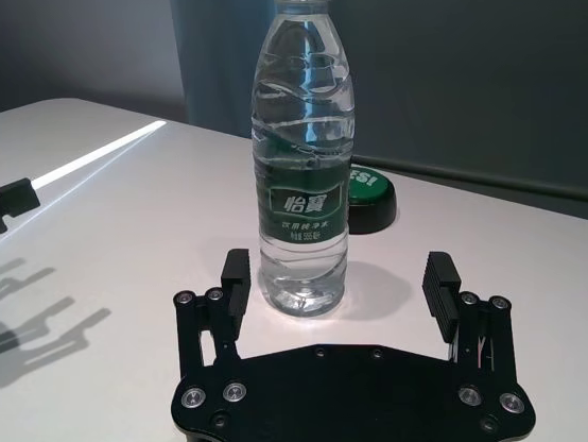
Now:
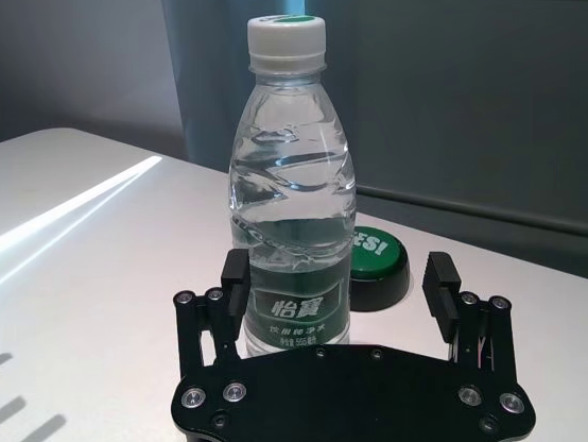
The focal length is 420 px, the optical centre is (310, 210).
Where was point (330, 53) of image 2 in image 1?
hidden
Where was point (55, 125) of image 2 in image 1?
[58, 97]
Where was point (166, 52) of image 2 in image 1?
[169, 23]
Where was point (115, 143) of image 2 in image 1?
[119, 111]
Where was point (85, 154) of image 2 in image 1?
[92, 120]
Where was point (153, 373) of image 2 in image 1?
[175, 286]
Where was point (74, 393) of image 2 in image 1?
[108, 301]
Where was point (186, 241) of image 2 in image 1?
[195, 189]
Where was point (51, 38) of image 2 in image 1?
[56, 10]
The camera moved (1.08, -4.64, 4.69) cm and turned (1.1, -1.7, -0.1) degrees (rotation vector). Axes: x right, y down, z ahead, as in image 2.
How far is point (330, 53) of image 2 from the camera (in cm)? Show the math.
In image 1: hidden, so can't triangulate
Depth by eye ~ 89.6 cm
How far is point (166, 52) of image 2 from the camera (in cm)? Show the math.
In image 1: (169, 23)
Lens distortion: small
With the camera's turn undone = (169, 23) rotated by (-1.1, 1.7, 0.1) degrees = (184, 34)
Disparity in x = 184 - 166 = 18 px
Pixels from centre = 184 - 310 = -126 px
Depth = (focal length * move right - pixels from centre * move ahead) / disparity = (420 * 1.08 - (-126) * 4.69) / 18 = (453.6 - (-590.94)) / 18 = 1044.54 / 18 = 58.0 cm
